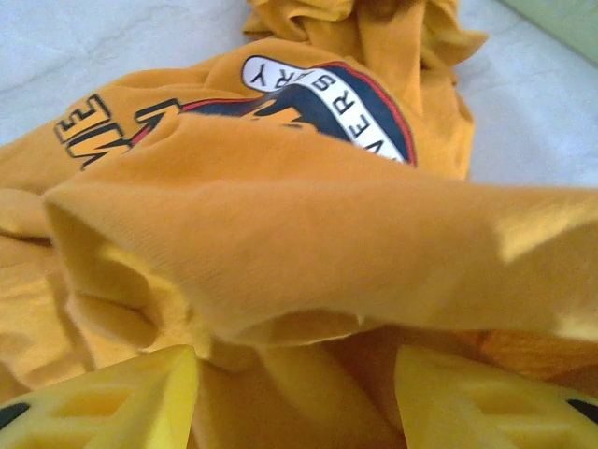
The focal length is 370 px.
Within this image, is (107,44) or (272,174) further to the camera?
(107,44)

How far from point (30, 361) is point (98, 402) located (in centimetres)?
8.9

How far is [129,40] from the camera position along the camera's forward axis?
0.23 metres

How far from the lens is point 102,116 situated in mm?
169

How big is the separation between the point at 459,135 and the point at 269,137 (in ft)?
0.59

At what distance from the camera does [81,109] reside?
170mm

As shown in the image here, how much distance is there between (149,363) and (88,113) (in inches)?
5.47

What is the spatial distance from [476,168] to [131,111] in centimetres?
24.6

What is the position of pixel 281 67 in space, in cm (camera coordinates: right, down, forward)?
(-0.7, -8.8, 20.3)

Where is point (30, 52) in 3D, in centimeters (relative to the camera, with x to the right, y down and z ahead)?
(-15.5, -10.2, 21.4)

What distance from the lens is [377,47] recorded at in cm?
20.9

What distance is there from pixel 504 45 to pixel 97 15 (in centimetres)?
33.4

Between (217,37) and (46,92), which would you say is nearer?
(46,92)

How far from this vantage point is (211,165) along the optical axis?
79 millimetres

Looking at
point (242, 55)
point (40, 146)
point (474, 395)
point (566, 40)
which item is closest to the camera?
point (474, 395)

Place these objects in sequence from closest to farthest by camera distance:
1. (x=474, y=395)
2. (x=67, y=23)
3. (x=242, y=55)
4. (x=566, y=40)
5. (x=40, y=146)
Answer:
(x=474, y=395) < (x=40, y=146) < (x=242, y=55) < (x=67, y=23) < (x=566, y=40)

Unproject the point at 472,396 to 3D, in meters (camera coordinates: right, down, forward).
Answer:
(0.032, 0.030, 0.065)

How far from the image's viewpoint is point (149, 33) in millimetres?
238

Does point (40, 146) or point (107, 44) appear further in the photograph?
point (107, 44)

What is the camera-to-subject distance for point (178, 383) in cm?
7.7

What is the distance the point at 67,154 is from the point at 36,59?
0.10m

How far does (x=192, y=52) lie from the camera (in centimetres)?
24.3

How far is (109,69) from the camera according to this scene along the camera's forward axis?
0.737 feet
